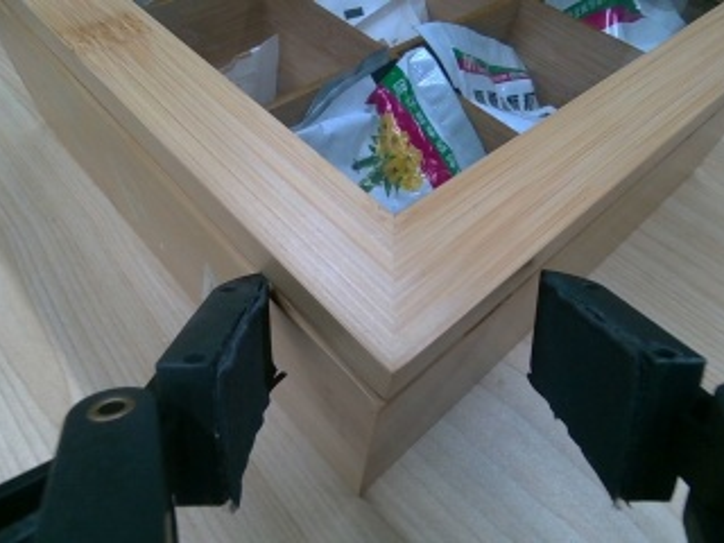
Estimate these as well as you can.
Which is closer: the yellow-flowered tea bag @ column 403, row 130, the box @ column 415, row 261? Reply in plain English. Depth-wise, of the yellow-flowered tea bag @ column 403, row 130 and the box @ column 415, row 261, the nearer is the box.
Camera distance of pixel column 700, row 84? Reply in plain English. Pixel column 700, row 84 sits 133 millimeters from the camera.
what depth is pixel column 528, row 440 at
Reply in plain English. Seen from the camera, pixel column 528, row 440 lies at a depth of 162 millimeters.
